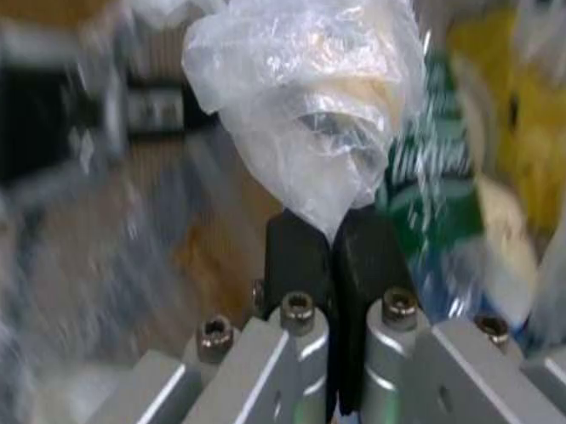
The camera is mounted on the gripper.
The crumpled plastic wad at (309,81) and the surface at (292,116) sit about 8 millimeters from each other.
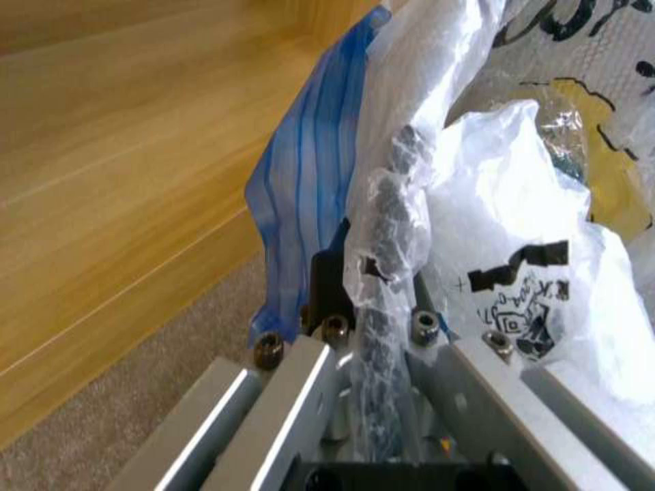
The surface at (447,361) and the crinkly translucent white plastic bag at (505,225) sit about 44 millimeters from each other.
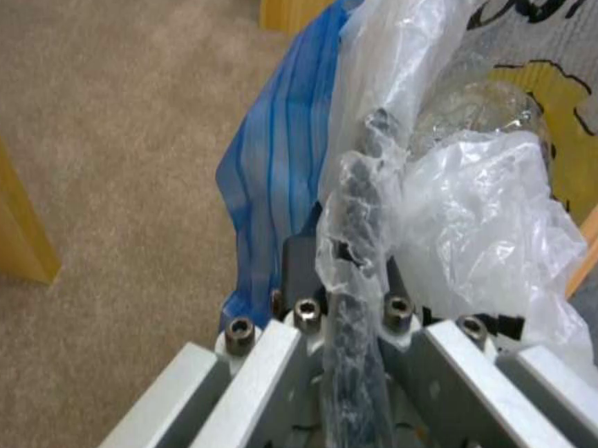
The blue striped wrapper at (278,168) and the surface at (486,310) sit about 92 millimeters from each other.
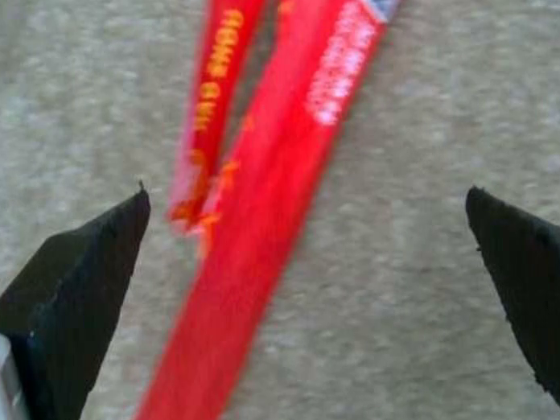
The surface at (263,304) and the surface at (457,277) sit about 73 millimeters from each other.
